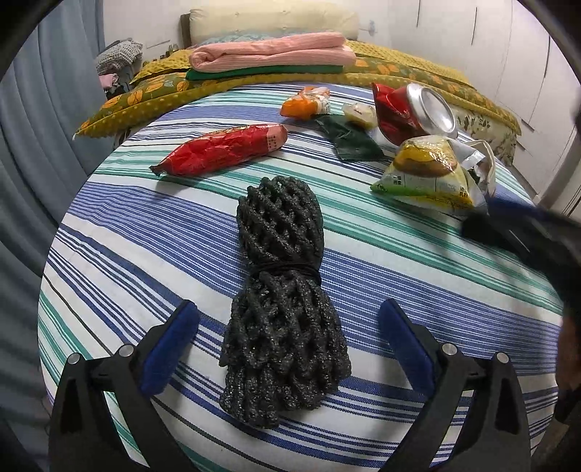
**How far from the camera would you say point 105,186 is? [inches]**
about 7.1 in

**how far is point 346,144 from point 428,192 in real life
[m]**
about 0.102 m

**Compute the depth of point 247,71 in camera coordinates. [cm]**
about 32.7 cm

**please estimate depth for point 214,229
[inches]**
about 5.7 in

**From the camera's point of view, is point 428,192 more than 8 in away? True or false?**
false

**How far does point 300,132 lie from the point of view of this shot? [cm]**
about 22.6 cm

